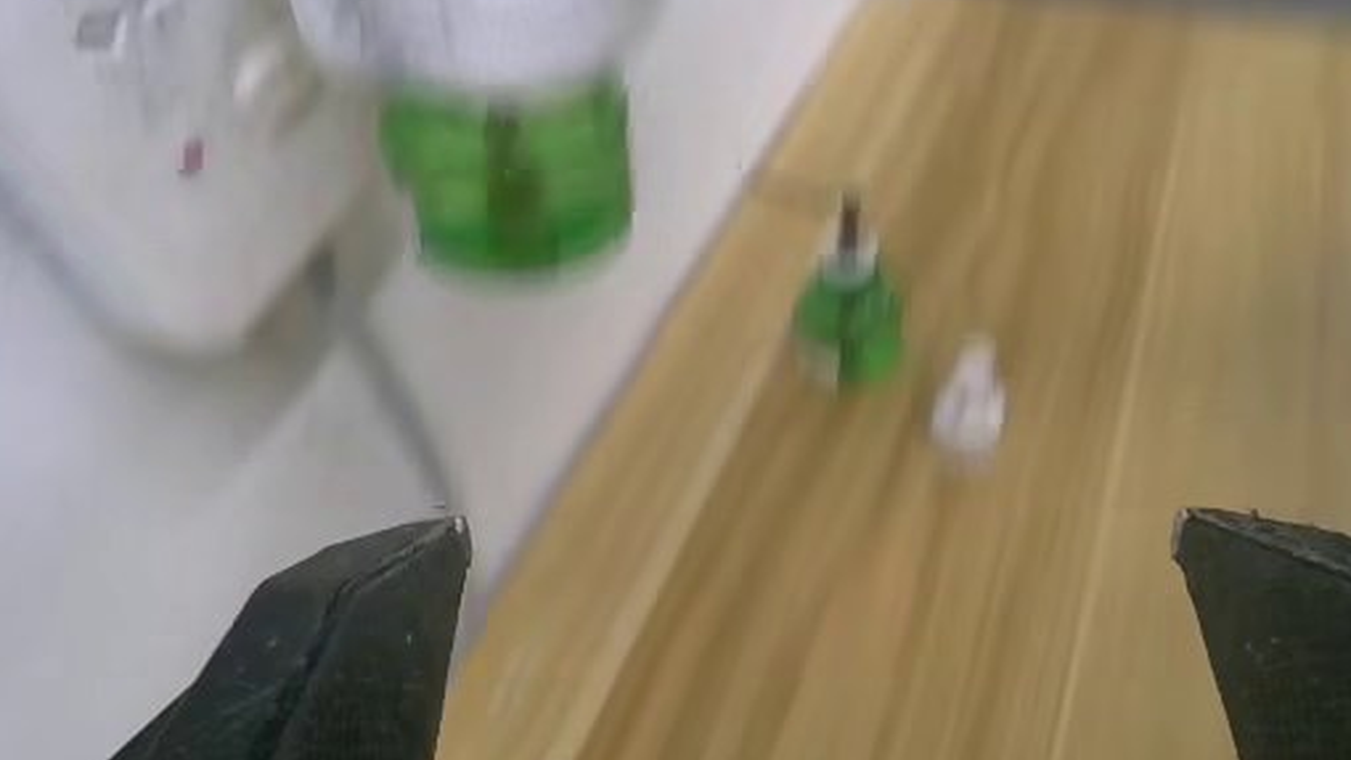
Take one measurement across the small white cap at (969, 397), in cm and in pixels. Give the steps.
Actual size ≈ 2.3 cm
Edges: (939, 397), (1005, 397)
Apparent size = 1005 - 939 = 66 px
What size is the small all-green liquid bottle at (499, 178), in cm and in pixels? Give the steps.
Actual size ≈ 3.8 cm
Edges: (398, 185), (628, 170)
Apparent size = sqrt((628 - 398)^2 + (185 - 170)^2) = 230 px
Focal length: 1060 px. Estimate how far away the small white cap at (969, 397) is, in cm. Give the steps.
Distance = focal length * actual size / apparent size = 1060 * 2.3 / 66 = 36.9 cm
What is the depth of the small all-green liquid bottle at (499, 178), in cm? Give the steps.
Distance = focal length * actual size / apparent size = 1060 * 3.8 / 230 = 17.5 cm
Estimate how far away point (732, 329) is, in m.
0.441
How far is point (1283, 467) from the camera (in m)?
0.368
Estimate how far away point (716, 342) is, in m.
0.437
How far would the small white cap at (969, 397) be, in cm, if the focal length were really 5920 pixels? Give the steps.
Distance = focal length * actual size / apparent size = 5920 * 2.3 / 66 = 206.3 cm
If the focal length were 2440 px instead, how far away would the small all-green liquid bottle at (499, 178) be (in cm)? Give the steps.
Distance = focal length * actual size / apparent size = 2440 * 3.8 / 230 = 40.3 cm
